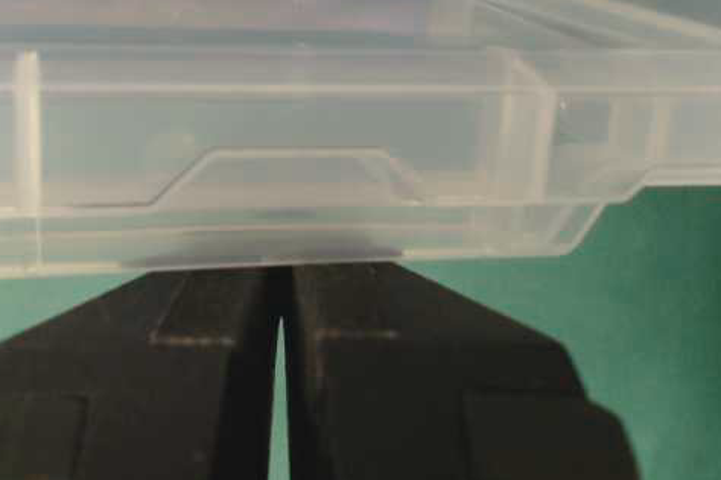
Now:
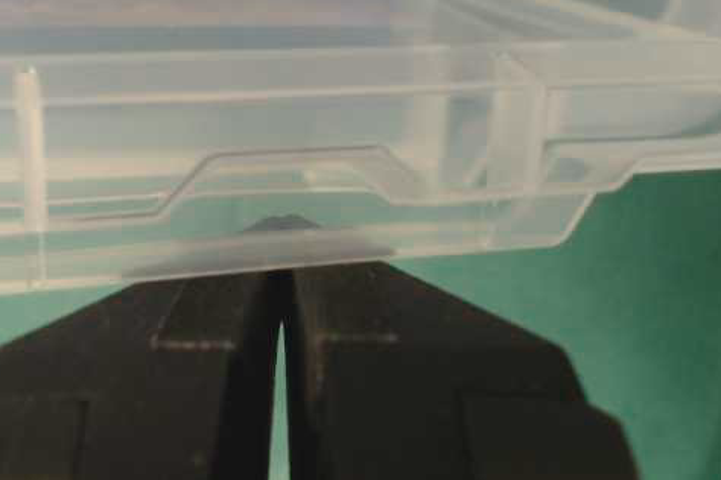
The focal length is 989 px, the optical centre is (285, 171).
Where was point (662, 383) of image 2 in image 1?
[698, 418]
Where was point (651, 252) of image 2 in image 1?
[693, 279]
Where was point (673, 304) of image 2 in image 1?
[713, 334]
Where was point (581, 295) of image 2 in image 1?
[617, 323]
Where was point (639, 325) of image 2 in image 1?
[677, 356]
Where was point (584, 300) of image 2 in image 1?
[620, 328]
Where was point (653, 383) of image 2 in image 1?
[689, 418]
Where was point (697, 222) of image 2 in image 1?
out of view
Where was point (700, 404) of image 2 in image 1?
out of view
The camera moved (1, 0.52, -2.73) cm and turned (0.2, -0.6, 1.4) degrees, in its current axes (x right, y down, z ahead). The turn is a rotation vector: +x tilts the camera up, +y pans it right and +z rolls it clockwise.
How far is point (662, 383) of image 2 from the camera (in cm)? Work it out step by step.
Same point in image 1: (698, 418)
Lens distortion: small
Corrected for the turn = (698, 418) rotated by (-0.2, 0.6, -1.4) degrees = (717, 412)
Parallax in x = 717 - 662 = 55 px
Pixels from centre = 717 - 285 = 432 px
Depth = (focal length * move right - pixels from centre * move ahead) / parallax = (989 * 1 - 432 * (-2.73)) / 55 = (989 - (-1179.36)) / 55 = 2168.36 / 55 = 39.4 cm
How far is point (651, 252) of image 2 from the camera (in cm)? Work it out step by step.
Same point in image 1: (693, 279)
Lens distortion: small
Corrected for the turn = (693, 279) rotated by (-0.2, 0.6, -1.4) degrees = (708, 273)
Parallax in x = 708 - 651 = 57 px
Pixels from centre = 708 - 285 = 423 px
Depth = (focal length * move right - pixels from centre * move ahead) / parallax = (989 * 1 - 423 * (-2.73)) / 57 = (989 - (-1154.79)) / 57 = 2143.79 / 57 = 37.6 cm
